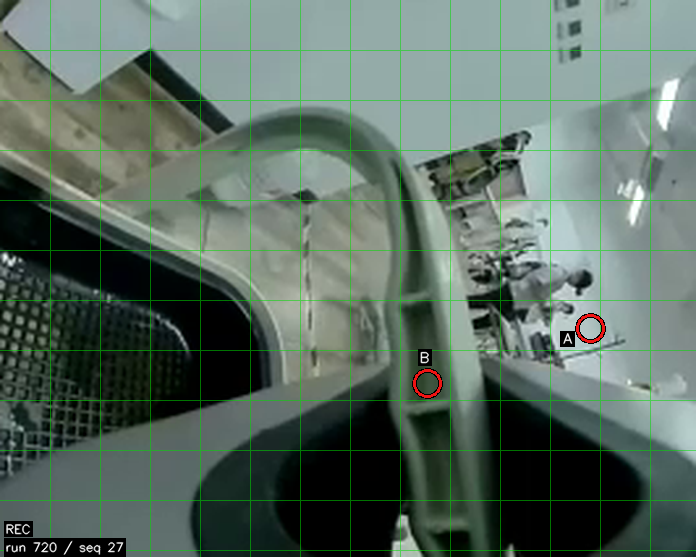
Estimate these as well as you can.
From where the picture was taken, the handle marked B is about 3.8 inches away.
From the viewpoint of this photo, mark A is 164.0 inches away.
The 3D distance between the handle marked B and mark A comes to 195.7 inches.
